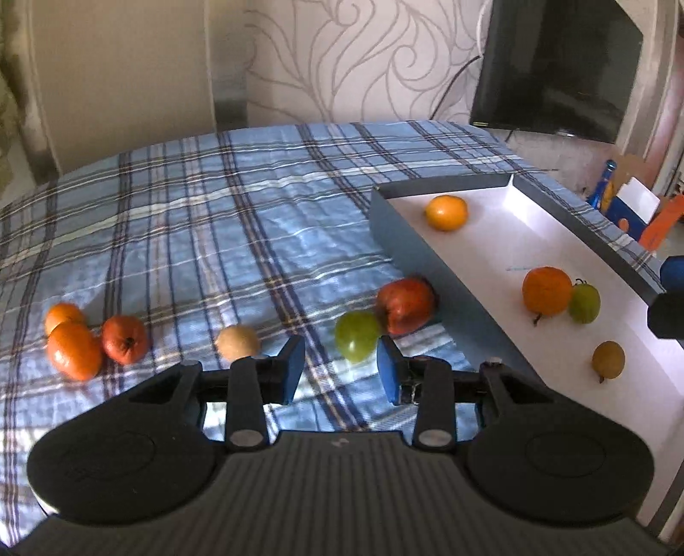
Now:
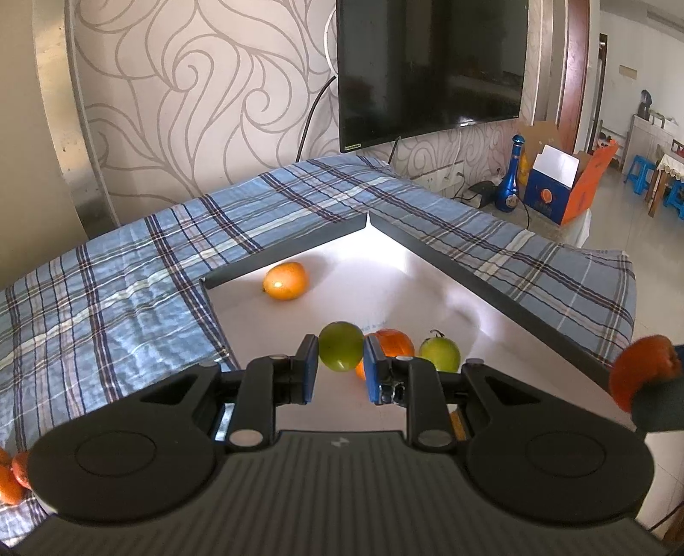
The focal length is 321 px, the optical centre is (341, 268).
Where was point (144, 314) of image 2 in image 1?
[306, 203]
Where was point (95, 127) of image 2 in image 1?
[249, 31]
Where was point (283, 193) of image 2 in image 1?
[431, 141]
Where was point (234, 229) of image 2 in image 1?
[390, 157]
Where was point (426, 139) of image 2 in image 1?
[534, 139]
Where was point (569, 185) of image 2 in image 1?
[645, 221]
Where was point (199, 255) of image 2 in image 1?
[359, 169]
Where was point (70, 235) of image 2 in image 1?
[200, 123]
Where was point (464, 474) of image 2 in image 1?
on the gripper
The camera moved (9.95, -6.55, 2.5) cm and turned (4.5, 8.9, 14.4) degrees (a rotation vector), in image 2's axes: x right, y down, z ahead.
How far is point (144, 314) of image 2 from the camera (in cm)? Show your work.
Match in image 1: (306, 203)
Lens distortion: too large to triangulate
Depth by eye: about 26.2 cm
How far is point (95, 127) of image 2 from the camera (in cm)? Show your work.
Match in image 1: (249, 31)
Lens distortion: too large to triangulate
Depth by eye: about 36.1 cm
